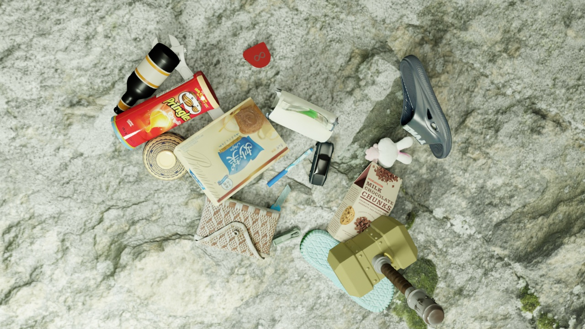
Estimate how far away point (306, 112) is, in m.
0.887
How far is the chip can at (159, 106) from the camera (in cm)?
90.0
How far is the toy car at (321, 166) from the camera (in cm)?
102.3
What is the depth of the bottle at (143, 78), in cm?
89.9
